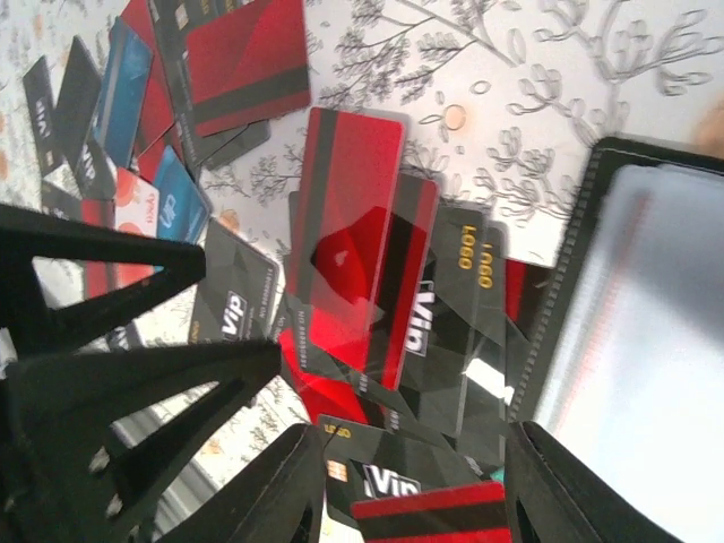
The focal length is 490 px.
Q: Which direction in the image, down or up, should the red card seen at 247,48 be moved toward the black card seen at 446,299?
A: down
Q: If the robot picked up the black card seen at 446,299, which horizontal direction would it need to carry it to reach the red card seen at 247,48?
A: left
